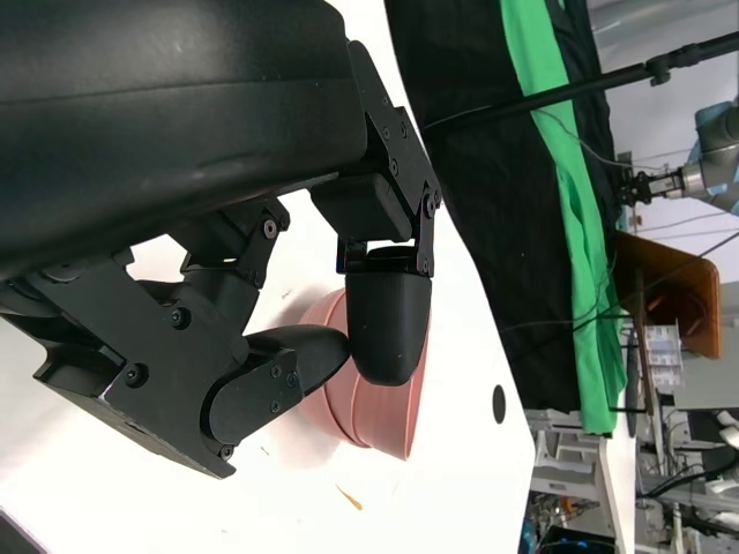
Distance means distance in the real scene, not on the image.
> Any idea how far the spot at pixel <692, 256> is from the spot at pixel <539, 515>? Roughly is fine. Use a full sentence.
The straight-line distance between the spot at pixel <692, 256> and the spot at pixel <539, 515> is 2.06m.
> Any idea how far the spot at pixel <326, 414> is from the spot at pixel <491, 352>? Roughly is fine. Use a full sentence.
The straight-line distance between the spot at pixel <326, 414> and the spot at pixel <491, 352> is 0.46m.
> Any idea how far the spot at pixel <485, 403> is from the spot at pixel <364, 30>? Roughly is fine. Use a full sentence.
The straight-line distance between the spot at pixel <485, 403> and the spot at pixel <364, 30> is 0.50m.
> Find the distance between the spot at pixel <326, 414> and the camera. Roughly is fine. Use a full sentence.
The distance from the camera to the spot at pixel <326, 414> is 0.28m.
